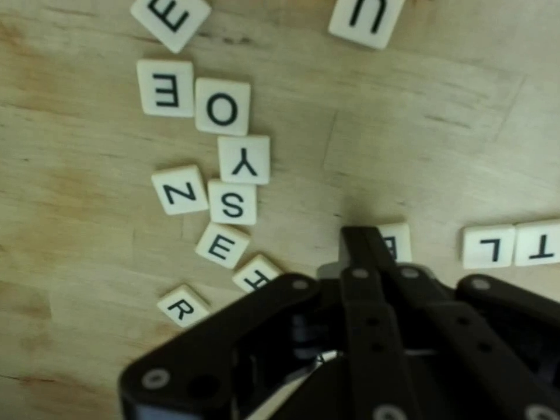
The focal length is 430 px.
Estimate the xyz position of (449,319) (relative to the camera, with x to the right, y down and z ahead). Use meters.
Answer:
(0.039, 0.025, 0.098)

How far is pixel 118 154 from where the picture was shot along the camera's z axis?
165 mm

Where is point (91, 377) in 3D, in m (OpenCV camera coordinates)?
(-0.106, 0.094, 0.241)

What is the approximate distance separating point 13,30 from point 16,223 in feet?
0.275

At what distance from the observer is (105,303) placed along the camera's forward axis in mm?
209

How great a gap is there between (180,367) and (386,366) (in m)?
0.041

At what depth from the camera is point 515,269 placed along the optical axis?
0.577ft

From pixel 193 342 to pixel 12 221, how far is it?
0.448ft

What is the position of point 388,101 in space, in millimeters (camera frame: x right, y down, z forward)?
(37, -37, 145)

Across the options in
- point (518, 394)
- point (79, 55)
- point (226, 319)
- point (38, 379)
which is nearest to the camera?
point (518, 394)

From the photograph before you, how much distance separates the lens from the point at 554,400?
0.072 m

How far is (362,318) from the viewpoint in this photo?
0.098 meters

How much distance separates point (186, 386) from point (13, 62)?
0.432 ft

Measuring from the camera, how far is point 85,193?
176 millimetres

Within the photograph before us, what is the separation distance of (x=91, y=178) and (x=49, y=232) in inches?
1.50

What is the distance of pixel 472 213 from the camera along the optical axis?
164 mm

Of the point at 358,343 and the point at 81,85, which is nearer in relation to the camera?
the point at 358,343

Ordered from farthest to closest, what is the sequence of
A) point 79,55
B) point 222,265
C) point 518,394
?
point 222,265 > point 79,55 > point 518,394

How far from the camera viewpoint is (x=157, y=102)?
14.8 cm

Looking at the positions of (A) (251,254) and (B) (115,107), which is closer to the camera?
(B) (115,107)

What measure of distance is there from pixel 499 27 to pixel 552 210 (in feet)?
0.239

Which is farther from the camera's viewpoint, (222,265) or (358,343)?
(222,265)

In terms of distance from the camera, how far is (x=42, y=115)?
16.0 cm
